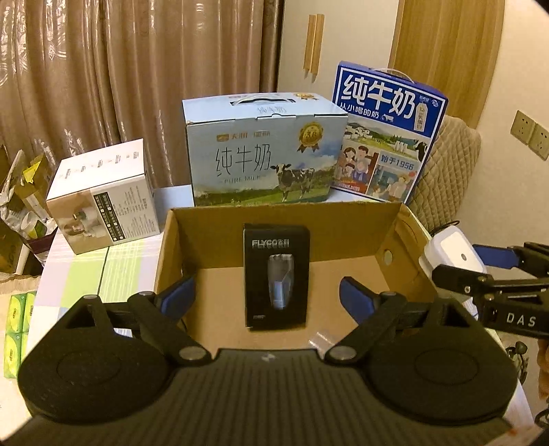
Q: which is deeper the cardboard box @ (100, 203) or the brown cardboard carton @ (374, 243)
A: Farther: the brown cardboard carton
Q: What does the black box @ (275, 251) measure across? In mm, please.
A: Just about 80 mm.
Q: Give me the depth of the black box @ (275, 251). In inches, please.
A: 11.9 in from the camera.
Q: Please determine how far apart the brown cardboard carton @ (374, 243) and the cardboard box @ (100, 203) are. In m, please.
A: My estimate is 0.449 m.
